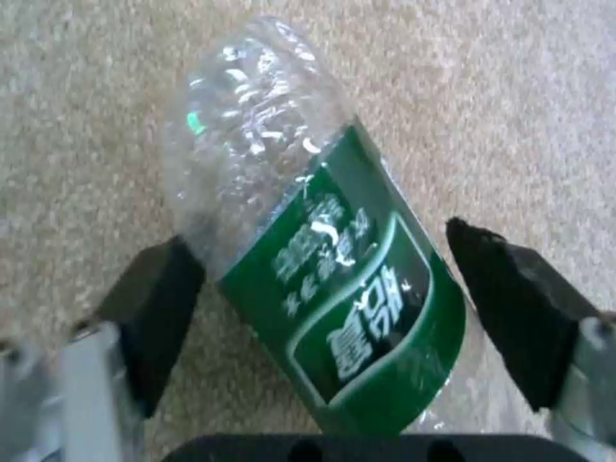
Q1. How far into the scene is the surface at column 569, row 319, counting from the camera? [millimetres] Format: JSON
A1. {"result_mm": 78}

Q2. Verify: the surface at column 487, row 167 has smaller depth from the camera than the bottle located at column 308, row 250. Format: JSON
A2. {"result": false}

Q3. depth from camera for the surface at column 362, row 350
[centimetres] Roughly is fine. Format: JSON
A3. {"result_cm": 10}

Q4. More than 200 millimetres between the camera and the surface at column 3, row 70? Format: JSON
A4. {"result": false}

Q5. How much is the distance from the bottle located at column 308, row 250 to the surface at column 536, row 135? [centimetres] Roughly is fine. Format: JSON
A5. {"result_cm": 19}

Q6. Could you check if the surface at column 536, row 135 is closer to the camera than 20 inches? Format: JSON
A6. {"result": true}

